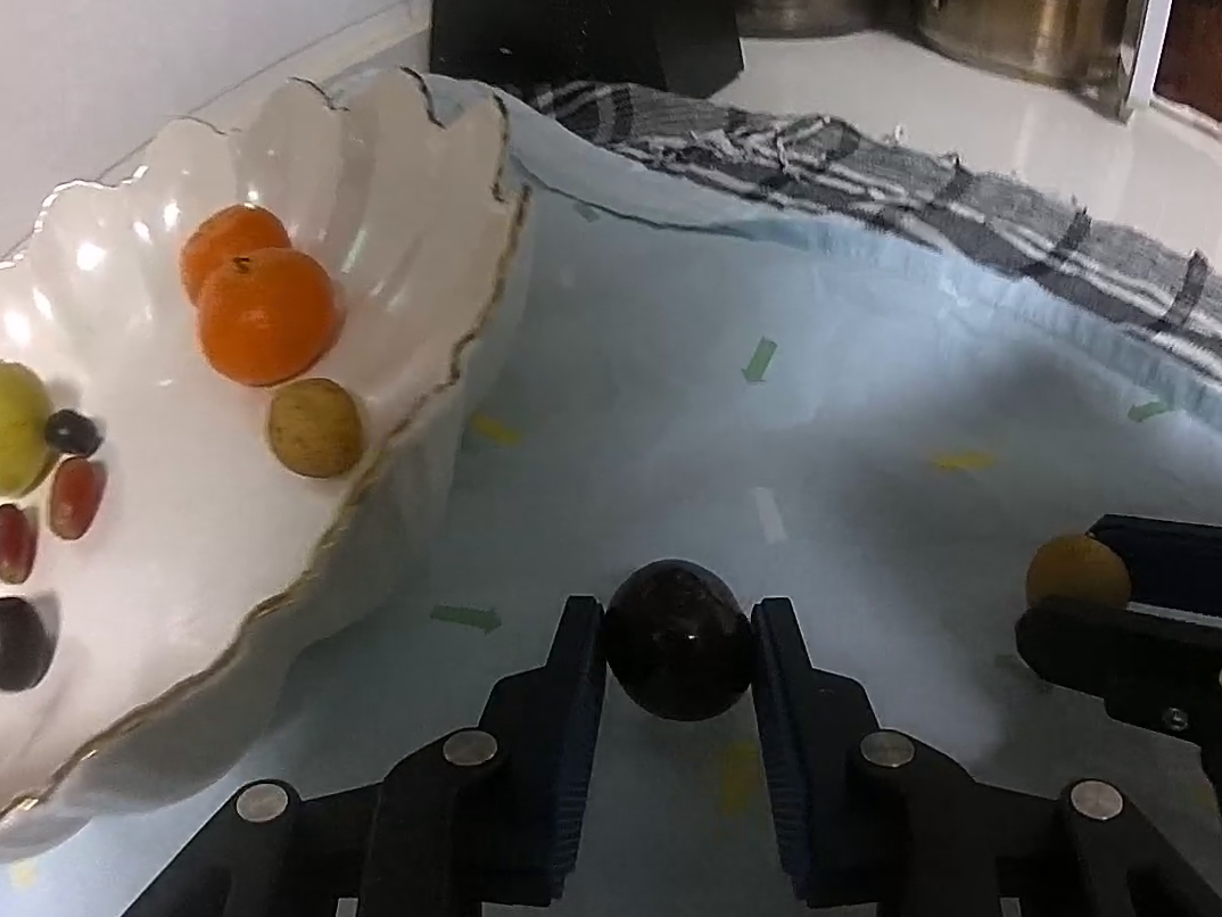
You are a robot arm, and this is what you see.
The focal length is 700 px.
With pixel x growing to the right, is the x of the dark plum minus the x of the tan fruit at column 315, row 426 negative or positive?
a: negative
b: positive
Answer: b
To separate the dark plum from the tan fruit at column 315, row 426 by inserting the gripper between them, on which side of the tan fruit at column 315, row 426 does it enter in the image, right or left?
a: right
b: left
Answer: a
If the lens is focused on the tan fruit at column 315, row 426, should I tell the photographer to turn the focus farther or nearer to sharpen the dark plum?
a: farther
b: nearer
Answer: b
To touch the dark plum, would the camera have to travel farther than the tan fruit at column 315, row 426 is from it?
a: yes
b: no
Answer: b
